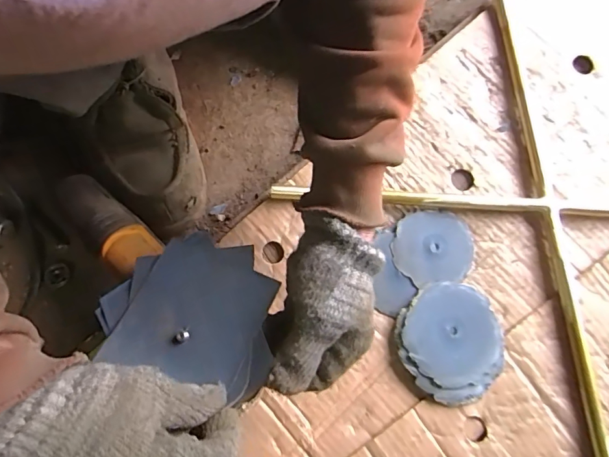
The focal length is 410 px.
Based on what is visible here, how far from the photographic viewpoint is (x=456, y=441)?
1.351 feet

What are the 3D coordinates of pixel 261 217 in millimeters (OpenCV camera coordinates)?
(-48, -12, 462)

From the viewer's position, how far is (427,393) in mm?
419

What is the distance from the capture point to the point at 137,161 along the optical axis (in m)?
0.468

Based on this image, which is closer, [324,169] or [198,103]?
[324,169]

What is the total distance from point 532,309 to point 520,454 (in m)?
0.144

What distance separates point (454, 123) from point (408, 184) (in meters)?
0.091

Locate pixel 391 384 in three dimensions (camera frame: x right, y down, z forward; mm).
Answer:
(90, 163, 430)

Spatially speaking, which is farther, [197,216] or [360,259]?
[197,216]

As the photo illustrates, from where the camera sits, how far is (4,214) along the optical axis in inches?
20.15

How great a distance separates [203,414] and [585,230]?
44.0 centimetres

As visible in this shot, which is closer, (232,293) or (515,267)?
(232,293)

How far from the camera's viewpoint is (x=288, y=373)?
30.2cm

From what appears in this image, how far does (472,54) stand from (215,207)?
36.7 centimetres

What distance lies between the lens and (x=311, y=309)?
292 millimetres

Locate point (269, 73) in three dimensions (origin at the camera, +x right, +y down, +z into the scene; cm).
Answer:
(-4.7, -20.9, 55.4)

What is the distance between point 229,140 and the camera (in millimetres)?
530

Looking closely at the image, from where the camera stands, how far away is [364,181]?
309 mm

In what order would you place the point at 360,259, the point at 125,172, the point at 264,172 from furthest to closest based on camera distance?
the point at 264,172
the point at 125,172
the point at 360,259

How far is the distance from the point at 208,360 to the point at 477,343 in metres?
0.274

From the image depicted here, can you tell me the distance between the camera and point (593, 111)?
0.488 metres

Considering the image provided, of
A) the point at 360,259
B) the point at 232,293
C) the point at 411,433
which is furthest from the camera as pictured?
the point at 411,433

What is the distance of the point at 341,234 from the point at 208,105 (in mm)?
330
